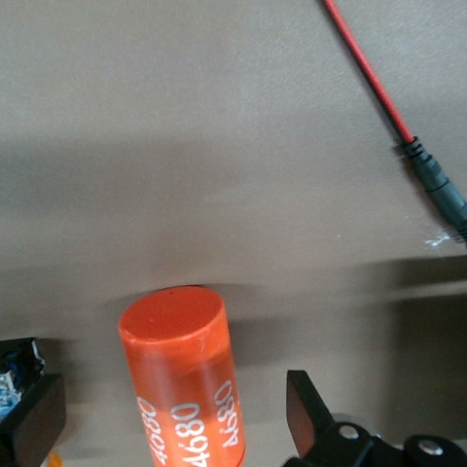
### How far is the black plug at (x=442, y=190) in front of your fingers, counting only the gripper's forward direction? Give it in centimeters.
0.8 centimeters.

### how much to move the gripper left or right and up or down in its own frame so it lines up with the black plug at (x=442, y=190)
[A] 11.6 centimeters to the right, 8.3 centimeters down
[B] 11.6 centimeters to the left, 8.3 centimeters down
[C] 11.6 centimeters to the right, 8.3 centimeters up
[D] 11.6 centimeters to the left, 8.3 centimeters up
C

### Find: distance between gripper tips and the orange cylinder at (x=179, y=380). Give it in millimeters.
18 millimeters.

